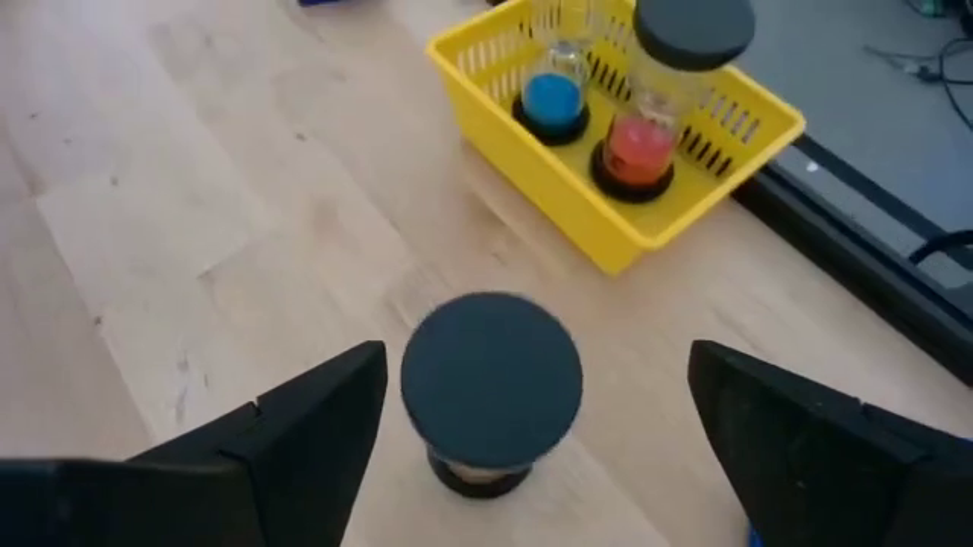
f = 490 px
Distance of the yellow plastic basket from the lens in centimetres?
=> 26.8 centimetres.
